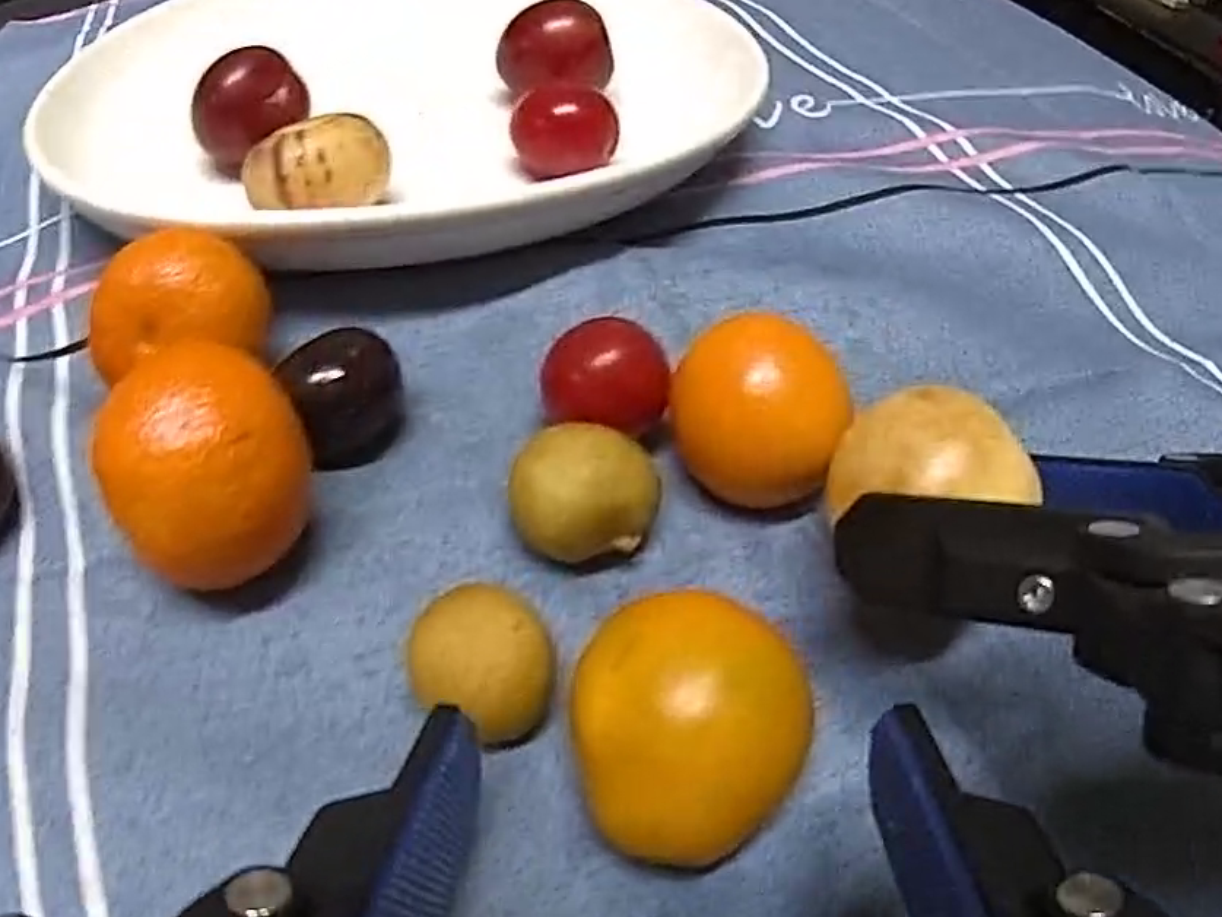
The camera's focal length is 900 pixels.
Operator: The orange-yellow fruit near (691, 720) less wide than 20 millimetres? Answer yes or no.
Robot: No.
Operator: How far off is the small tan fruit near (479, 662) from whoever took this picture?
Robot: 135 millimetres.
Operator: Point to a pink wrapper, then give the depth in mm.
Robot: Pink wrapper not visible.
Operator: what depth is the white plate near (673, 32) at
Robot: 320 millimetres.
